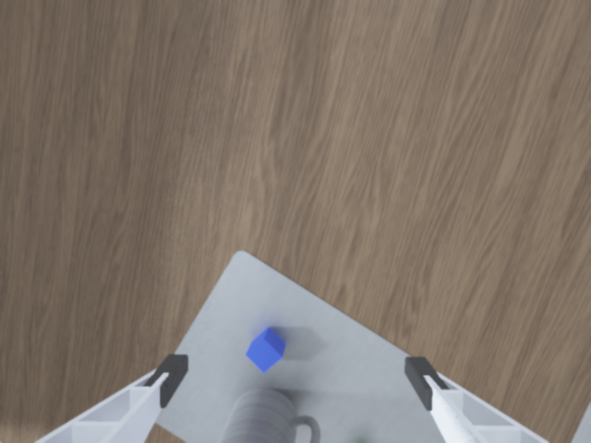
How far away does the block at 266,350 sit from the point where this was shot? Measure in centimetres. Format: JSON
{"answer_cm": 45.4}
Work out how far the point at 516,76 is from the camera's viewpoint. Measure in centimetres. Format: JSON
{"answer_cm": 39.8}
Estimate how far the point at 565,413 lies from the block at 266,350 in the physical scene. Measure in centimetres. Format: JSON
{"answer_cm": 34.4}
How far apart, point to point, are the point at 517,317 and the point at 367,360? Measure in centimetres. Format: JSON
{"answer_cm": 17.1}
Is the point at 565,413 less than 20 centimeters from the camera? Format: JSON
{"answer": false}
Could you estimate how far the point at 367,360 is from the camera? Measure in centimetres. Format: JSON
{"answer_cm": 47.4}
